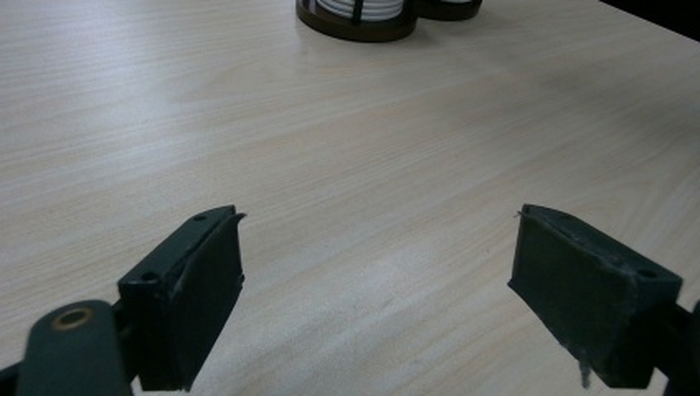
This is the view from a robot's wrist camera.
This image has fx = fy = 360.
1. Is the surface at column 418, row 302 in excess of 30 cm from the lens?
Nope
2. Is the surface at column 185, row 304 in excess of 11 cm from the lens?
Nope
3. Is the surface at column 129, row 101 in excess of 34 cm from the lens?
Nope
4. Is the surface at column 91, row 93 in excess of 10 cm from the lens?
Yep
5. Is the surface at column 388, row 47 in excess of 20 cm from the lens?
Yep
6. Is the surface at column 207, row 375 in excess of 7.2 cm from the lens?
Yep
